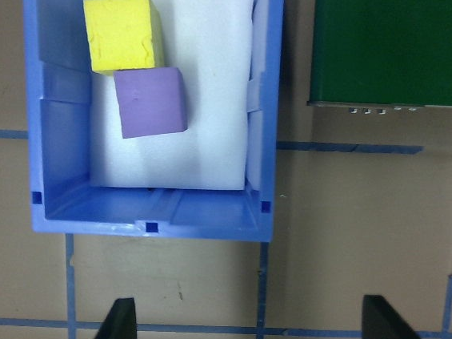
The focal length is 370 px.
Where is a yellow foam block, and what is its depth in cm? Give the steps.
Pixel: (139, 50)
Opposite edges: (88, 38), (161, 28)
Span in pixels = sqrt((161 - 88)^2 + (38 - 28)^2) = 74 px
True span ≈ 6.3 cm
Depth = focal length * true span / span in pixels = 370 * 6.3 / 74 = 31.5 cm
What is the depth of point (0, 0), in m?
0.365
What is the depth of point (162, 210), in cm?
33.4
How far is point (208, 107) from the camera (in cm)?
35.5
